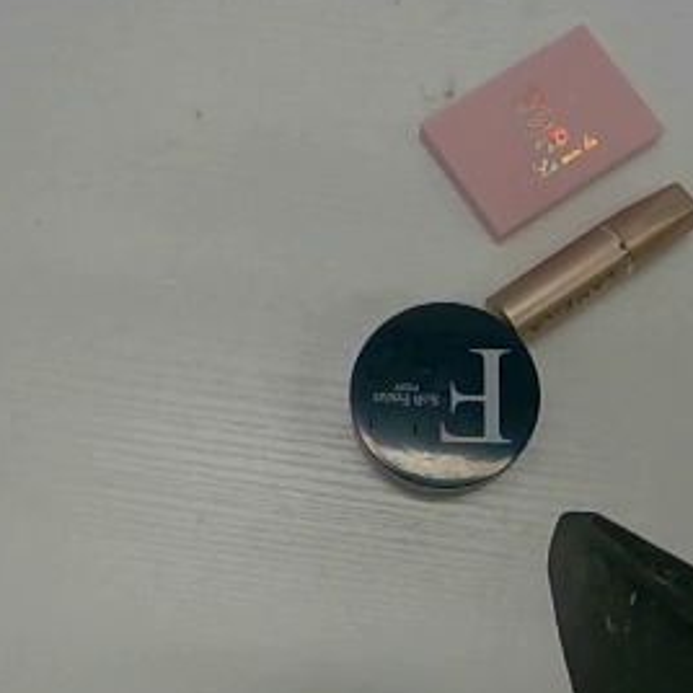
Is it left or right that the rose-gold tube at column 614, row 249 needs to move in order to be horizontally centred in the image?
left
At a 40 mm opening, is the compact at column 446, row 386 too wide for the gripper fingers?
yes
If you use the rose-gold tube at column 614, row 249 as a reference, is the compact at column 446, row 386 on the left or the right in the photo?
left
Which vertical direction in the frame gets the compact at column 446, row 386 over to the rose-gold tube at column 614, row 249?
up
